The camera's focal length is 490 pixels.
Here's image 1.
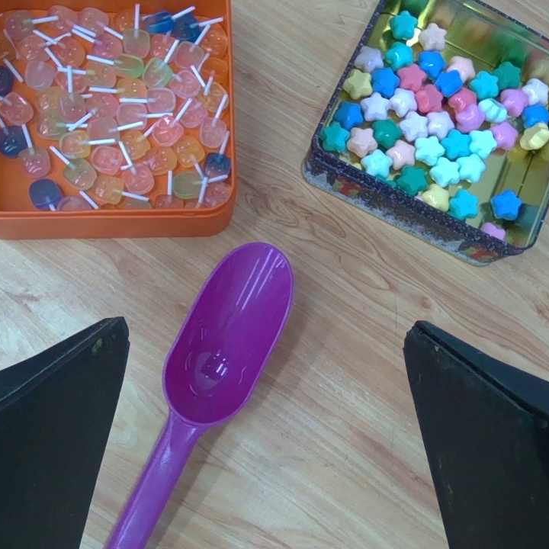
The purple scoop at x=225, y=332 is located 7 inches from the end effector's fingertips.
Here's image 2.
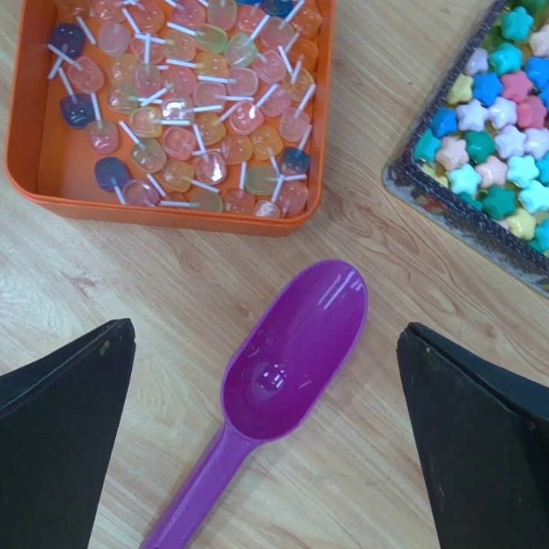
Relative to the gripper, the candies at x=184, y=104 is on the left.
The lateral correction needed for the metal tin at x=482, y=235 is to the right.
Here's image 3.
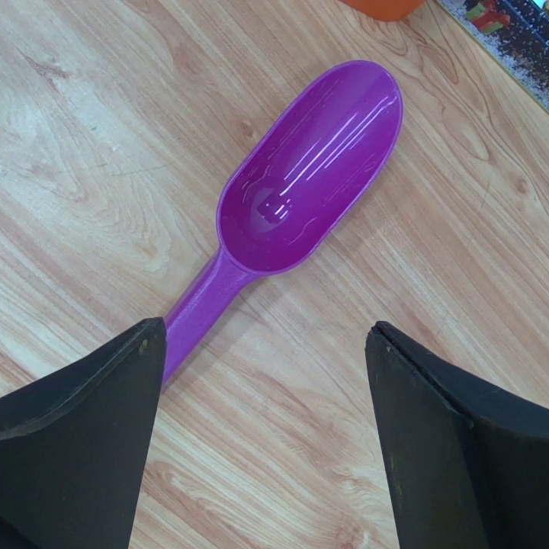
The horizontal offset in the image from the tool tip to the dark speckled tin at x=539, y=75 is 6 inches to the right.
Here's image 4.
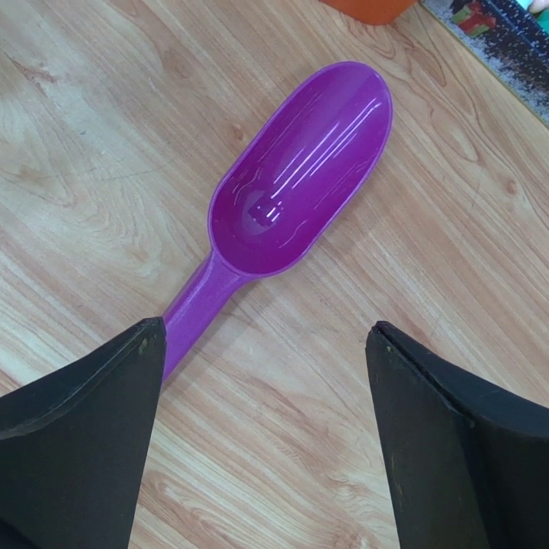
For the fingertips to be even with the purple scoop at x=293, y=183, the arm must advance 5 inches.
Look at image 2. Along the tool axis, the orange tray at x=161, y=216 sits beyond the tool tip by 5 inches.
